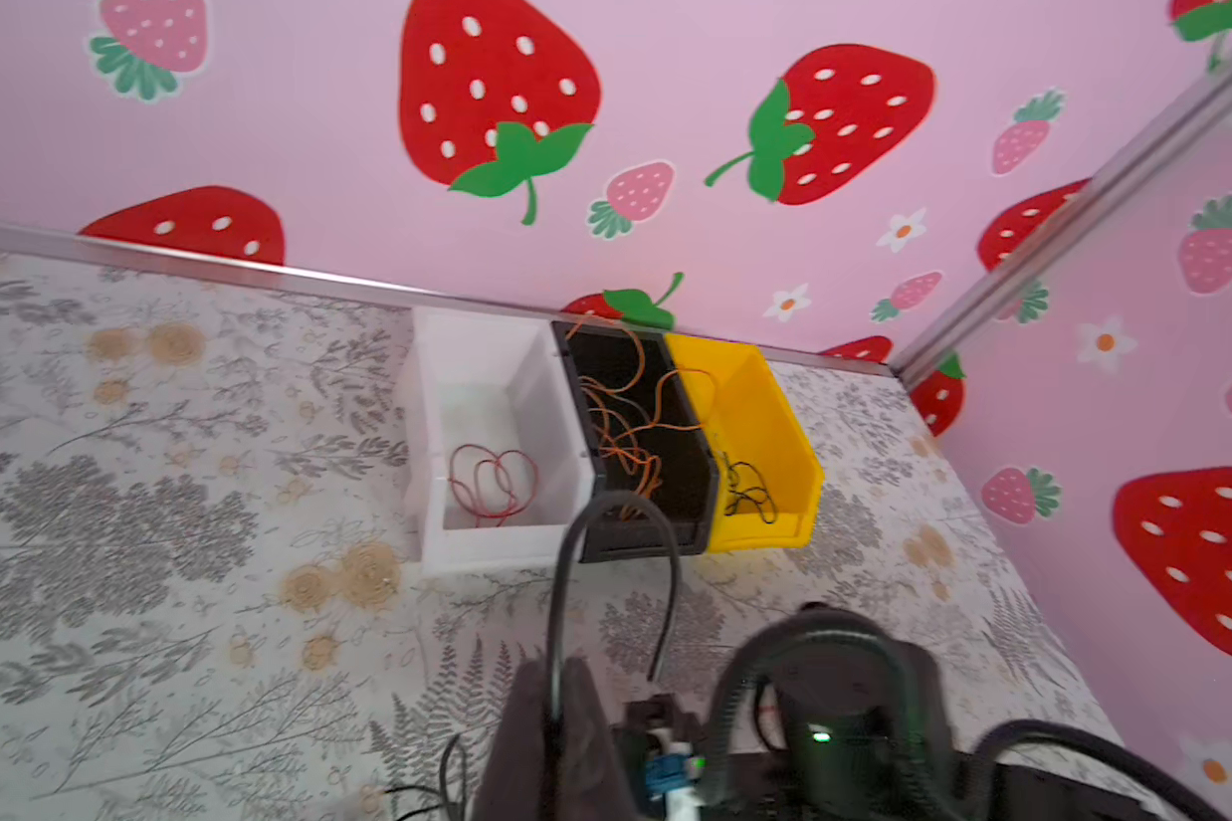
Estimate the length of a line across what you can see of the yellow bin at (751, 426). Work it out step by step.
Actual size: about 18.7 cm
Edge pixels: (733, 344), (771, 547)
Size in the image = sqrt((771 - 733)^2 + (547 - 344)^2) = 207 px
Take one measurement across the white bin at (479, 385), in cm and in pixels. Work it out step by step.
Actual size: about 18.6 cm
Edge pixels: (484, 314), (508, 568)
Size in the image = sqrt((508 - 484)^2 + (568 - 314)^2) = 255 px
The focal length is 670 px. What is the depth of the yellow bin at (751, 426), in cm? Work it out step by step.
Distance = focal length * actual size / size in the image = 670 * 18.7 / 207 = 60.5 cm
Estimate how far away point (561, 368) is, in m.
0.55
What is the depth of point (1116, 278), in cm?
76.5
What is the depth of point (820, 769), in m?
0.28
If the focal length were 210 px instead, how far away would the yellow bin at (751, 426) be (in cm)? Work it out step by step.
Distance = focal length * actual size / size in the image = 210 * 18.7 / 207 = 19.0 cm
